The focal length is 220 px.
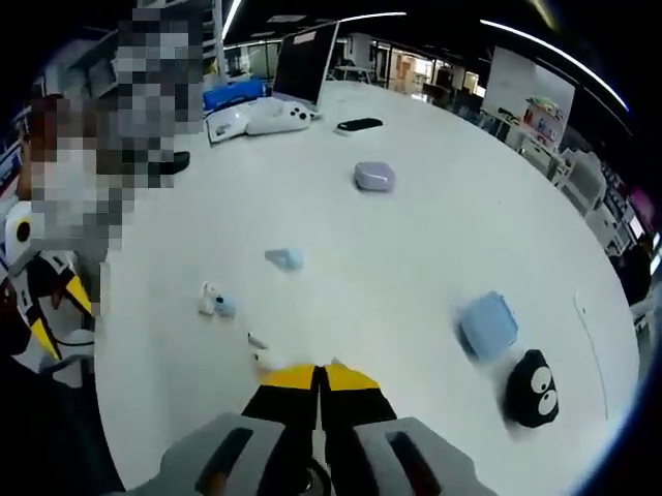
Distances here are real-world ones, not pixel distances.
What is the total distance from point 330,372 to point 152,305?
0.176 metres

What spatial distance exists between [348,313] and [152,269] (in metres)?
0.203

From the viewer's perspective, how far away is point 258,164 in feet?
0.968

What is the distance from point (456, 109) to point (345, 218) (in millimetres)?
5382

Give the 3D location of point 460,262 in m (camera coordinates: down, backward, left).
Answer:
(0.001, -0.190, -0.140)

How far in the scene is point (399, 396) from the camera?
0.122 m

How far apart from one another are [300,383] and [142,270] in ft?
0.711

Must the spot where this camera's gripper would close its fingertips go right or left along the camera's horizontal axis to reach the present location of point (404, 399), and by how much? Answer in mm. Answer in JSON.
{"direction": "right", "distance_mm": 45}

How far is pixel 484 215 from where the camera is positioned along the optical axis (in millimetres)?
239

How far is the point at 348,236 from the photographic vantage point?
207 mm

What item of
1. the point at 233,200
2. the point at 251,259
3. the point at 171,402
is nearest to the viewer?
the point at 171,402

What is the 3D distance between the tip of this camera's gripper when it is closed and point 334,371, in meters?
0.034

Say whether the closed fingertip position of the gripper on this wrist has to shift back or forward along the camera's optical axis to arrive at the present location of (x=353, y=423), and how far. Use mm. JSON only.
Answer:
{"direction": "back", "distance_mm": 70}

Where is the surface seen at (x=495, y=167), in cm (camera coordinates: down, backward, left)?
(-22.0, -35.7, -40.6)

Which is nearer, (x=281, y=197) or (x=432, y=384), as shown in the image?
(x=432, y=384)

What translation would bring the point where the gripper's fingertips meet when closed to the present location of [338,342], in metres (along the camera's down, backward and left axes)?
(0.002, -0.019, 0.000)

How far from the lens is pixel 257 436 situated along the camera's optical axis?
4.7 cm

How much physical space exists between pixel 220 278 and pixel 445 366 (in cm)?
19.8

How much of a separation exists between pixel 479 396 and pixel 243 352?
0.185 m

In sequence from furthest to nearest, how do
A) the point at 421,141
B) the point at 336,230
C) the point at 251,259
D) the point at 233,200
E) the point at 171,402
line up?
the point at 421,141, the point at 233,200, the point at 336,230, the point at 251,259, the point at 171,402

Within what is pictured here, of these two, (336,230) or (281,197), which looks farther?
(281,197)

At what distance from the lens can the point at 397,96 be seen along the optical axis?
30.33 inches

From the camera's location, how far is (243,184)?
10.38 inches

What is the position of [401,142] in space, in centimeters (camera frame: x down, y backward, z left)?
(-23.7, -36.6, -15.6)

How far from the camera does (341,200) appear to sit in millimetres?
240

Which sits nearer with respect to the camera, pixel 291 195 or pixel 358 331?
pixel 358 331

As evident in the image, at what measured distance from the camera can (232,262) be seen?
0.614 feet
